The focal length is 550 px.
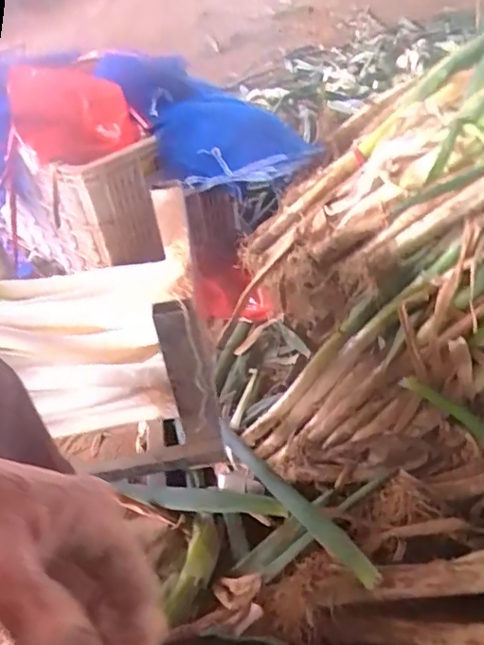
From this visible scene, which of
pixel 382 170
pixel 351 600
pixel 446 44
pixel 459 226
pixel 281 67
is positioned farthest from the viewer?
pixel 281 67

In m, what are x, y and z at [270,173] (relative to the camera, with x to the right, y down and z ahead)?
(0.050, -0.262, 0.974)

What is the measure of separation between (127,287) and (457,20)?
6.535 ft

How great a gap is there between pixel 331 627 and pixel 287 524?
0.17 m

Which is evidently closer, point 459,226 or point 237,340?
point 459,226

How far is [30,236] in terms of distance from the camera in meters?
1.33

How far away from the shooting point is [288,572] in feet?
1.95

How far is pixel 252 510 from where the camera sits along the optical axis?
0.71m

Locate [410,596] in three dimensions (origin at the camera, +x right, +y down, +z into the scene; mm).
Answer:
(155, 252, 507)

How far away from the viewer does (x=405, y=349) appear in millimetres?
735

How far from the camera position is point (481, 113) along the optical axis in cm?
75.9

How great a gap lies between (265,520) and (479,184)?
1.689ft

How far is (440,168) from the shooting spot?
77.4 cm

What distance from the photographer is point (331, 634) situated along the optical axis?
0.51m

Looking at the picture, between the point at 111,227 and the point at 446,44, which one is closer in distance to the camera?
the point at 111,227

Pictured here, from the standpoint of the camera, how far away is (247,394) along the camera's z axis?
0.88 m

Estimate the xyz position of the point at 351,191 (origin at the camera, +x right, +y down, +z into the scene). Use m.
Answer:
(0.175, -0.208, 0.879)

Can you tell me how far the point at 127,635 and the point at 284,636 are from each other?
365 millimetres

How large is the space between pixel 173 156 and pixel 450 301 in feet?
1.87

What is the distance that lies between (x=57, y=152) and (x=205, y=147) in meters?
0.28

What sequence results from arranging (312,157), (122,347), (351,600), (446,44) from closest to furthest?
1. (351,600)
2. (122,347)
3. (312,157)
4. (446,44)

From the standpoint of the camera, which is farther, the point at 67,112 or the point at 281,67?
the point at 281,67

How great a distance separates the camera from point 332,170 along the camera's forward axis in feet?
3.13
